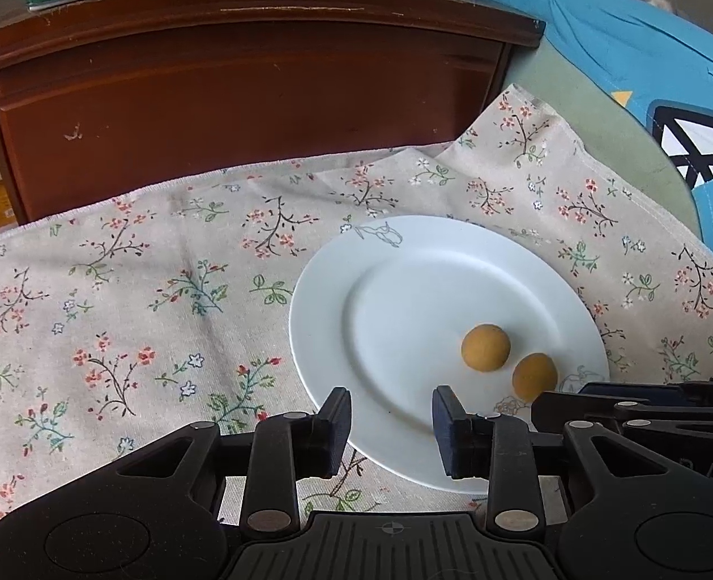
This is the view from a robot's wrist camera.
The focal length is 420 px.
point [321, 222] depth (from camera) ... 31 centimeters
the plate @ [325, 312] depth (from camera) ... 25 centimeters
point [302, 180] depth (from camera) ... 35 centimeters
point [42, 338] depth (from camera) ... 21 centimeters
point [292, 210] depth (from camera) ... 31 centimeters
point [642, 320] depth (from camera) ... 29 centimeters
